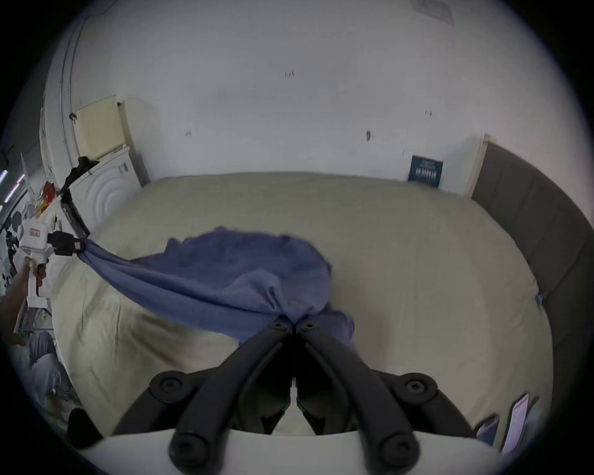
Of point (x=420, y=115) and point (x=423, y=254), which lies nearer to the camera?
Point (x=423, y=254).
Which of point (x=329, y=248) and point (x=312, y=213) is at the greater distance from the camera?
Point (x=312, y=213).
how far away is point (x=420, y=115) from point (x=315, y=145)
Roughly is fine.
52 centimeters.
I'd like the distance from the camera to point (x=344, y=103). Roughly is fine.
58 centimeters.
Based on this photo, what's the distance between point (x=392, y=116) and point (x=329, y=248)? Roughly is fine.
66 centimeters.
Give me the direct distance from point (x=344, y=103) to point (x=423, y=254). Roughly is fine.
66 centimeters.
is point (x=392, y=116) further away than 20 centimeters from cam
Yes.
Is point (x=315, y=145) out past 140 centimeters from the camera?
No.
